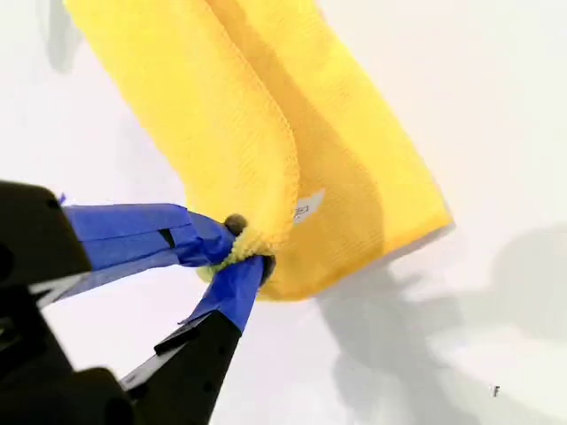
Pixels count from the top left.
the small white tag at (307,208) camera depth	18.2 centimetres
lens-to-surface at (551,215) distance	15.3 centimetres
sensor-to-surface at (413,271) distance	18.0 centimetres
Distance (the surface at (323,348), the small white tag at (307,208))	7.6 centimetres
nearer the camera, the surface at (429,397) or the surface at (256,364)	the surface at (429,397)
